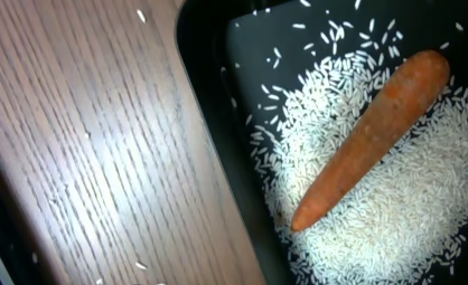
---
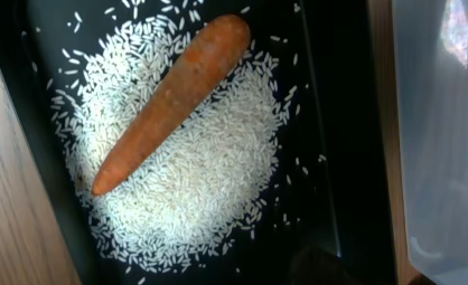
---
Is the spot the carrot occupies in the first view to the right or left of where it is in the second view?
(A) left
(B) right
(B) right
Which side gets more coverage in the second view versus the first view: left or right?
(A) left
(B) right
(B) right
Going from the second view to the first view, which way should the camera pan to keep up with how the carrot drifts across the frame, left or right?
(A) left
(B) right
(B) right
